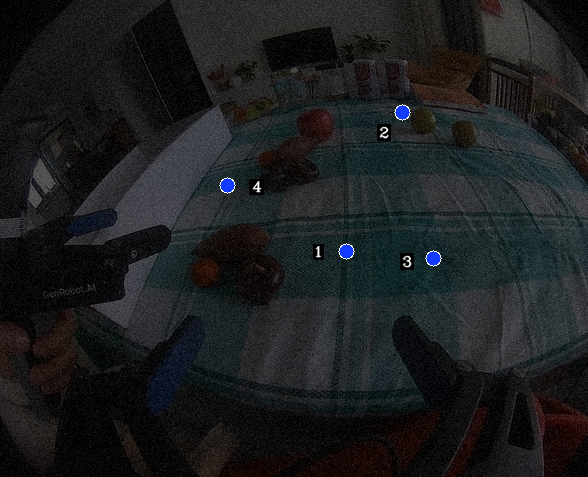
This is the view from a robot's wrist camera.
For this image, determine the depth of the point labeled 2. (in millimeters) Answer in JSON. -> {"value_mm": 406}
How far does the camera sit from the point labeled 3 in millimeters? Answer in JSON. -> {"value_mm": 184}
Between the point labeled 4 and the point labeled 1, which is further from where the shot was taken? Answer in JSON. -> {"value": "point labeled 4"}
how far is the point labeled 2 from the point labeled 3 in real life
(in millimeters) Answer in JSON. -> {"value_mm": 414}
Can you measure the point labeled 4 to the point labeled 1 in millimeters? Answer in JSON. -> {"value_mm": 236}
